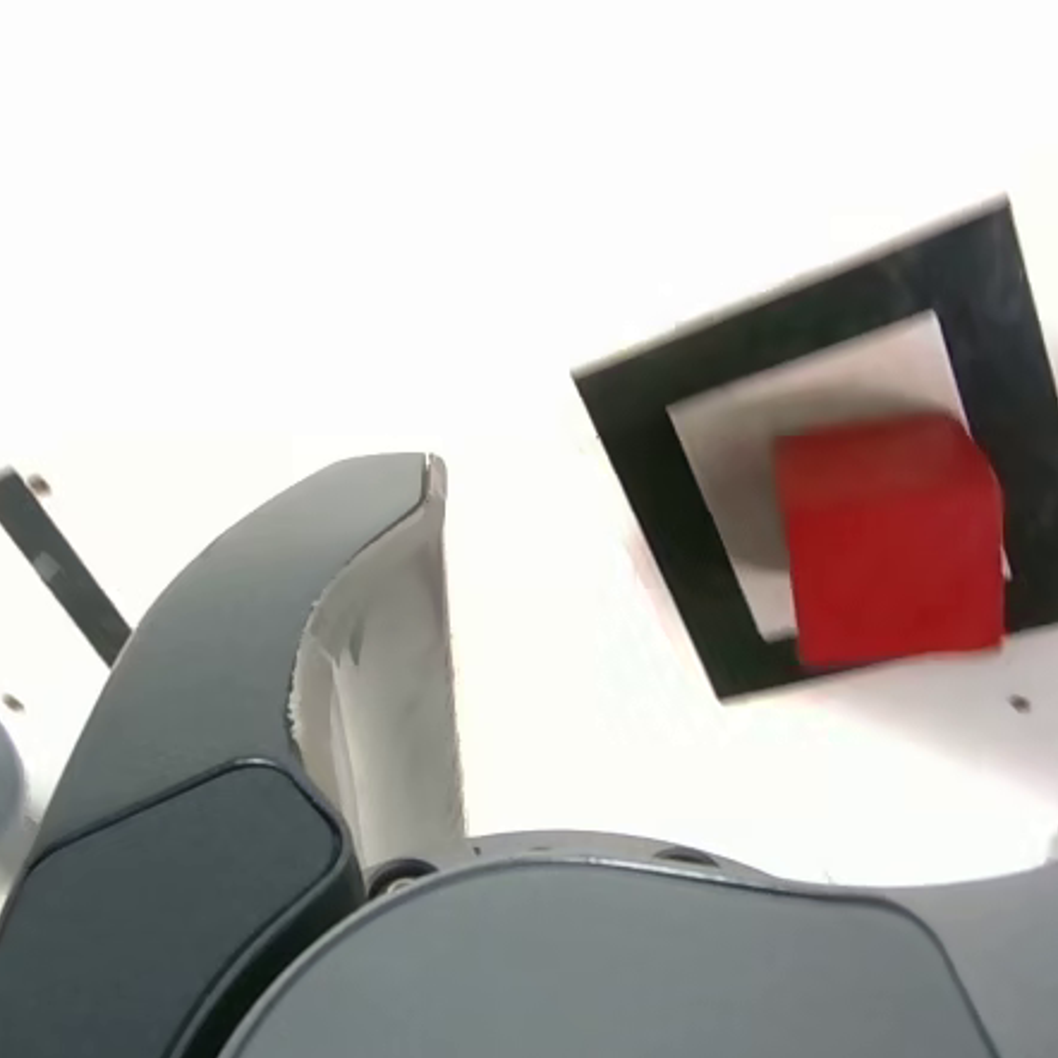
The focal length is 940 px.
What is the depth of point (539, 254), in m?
0.217
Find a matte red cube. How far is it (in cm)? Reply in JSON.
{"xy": [889, 503], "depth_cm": 18.3}
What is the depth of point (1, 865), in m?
0.401
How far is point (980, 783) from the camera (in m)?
0.258
